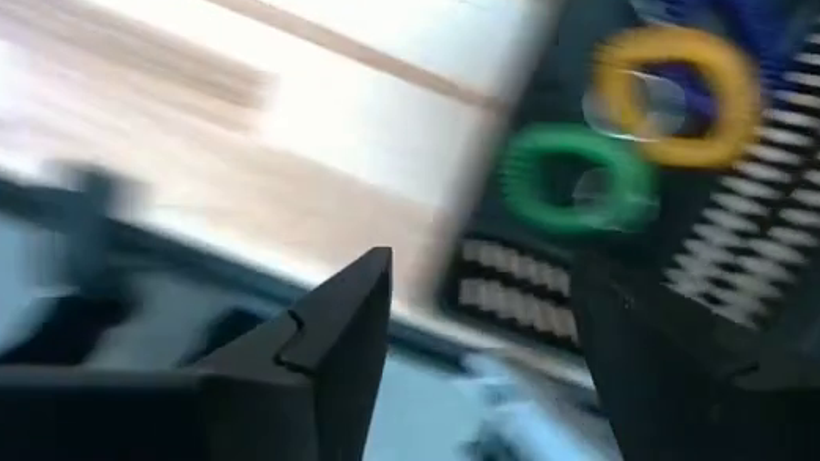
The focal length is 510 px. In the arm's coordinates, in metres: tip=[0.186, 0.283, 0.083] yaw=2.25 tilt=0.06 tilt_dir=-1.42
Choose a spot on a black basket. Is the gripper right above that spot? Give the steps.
Black basket: at (787, 181)
Spot straight below the gripper: (473, 149)
Gap right in the picture ≈ 0.106 m
Gap up in the picture ≈ -0.002 m
Picture right, in the arm's axes = (cos(yaw), sin(yaw)) = (cos(2.25), sin(2.25)) = (-0.628, 0.778)
Picture up, in the arm's axes = (-sin(yaw), cos(yaw)) = (-0.778, -0.628)
Move = gap right * picture right + gap up * picture up = 0.106 * (-0.628, 0.778) + (-0.002) * (-0.778, -0.628) = (-0.065, 0.084) m
Goal = tip + move = (0.186, 0.283) + (-0.065, 0.084) = (0.121, 0.367) m
Length of the move = sqrt((-0.065)^2 + 0.084^2) = 0.106 m
Lined up (within 0.02 m)? 0.106 >= 0.02, so no
